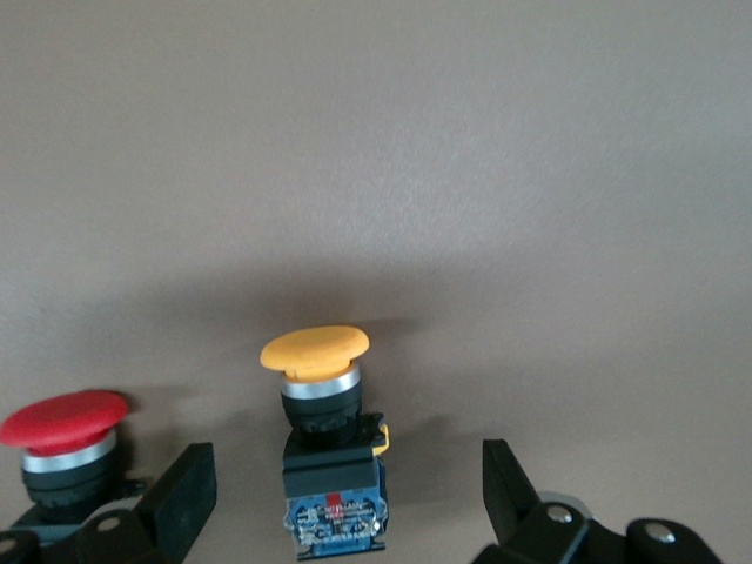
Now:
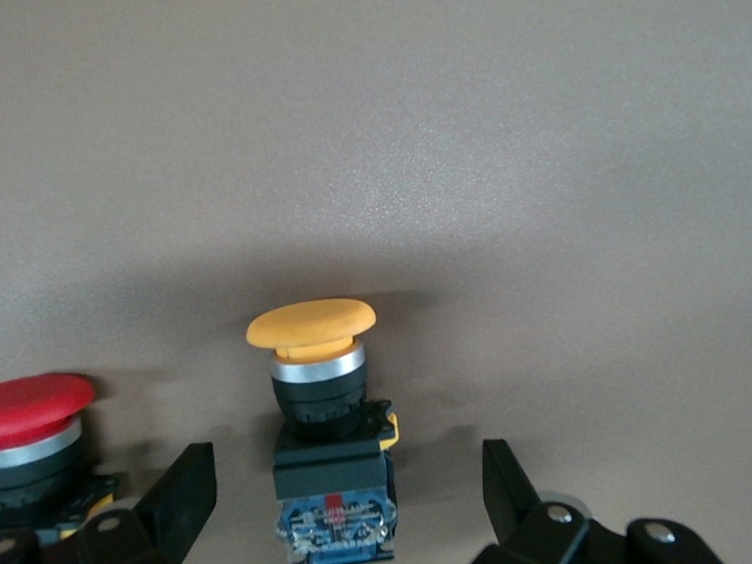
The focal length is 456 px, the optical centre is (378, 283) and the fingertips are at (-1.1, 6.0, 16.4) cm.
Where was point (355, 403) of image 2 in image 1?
[352, 416]
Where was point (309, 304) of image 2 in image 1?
[313, 331]
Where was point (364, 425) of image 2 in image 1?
[360, 435]
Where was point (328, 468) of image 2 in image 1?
[329, 471]
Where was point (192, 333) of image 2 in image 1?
[211, 354]
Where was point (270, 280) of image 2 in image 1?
[280, 304]
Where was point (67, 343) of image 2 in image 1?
[103, 364]
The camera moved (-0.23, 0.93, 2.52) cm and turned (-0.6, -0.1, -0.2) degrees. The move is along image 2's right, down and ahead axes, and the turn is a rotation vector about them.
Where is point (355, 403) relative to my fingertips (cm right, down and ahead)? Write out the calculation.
Match in image 1: (352, 416)
Lens distortion: small
Corrected for the turn = (352, 416) rotated by (0.6, 0.1, 0.2) degrees = (352, 411)
Shift in y = 411 - 403 = 8 px, too small to triangulate
Estimated depth ≈ 14.5 cm
Right of the camera = (x - centre x) * depth / focal length = (355 - 378) * 14.5 / 456 = -0.7 cm
Down from the camera = (y - centre y) * depth / focal length = (403 - 283) * 14.5 / 456 = 3.8 cm
From the fingertips = (right, down, depth) - fingertips = (-0.7, 3.8, 14.5) - (-1.1, 6.0, 16.4) = (0.4, -2.2, -1.9) cm
Would closing now pinch that exact spot? no
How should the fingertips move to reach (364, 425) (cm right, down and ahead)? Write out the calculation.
Match in image 1: (360, 435)
Lens distortion: small
Corrected for the turn = (360, 435) rotated by (0.6, 0.1, 0.2) degrees = (360, 430)
Shift in y = 430 - 425 = 5 px, too small to triangulate
Estimated depth ≈ 14.8 cm
Right of the camera = (x - centre x) * depth / focal length = (364 - 378) * 14.8 / 456 = -0.5 cm
Down from the camera = (y - centre y) * depth / focal length = (425 - 283) * 14.8 / 456 = 4.6 cm
From the fingertips = (right, down, depth) - fingertips = (-0.5, 4.6, 14.8) - (-1.1, 6.0, 16.4) = (0.6, -1.4, -1.6) cm
Would closing now pinch that exact spot? maybe
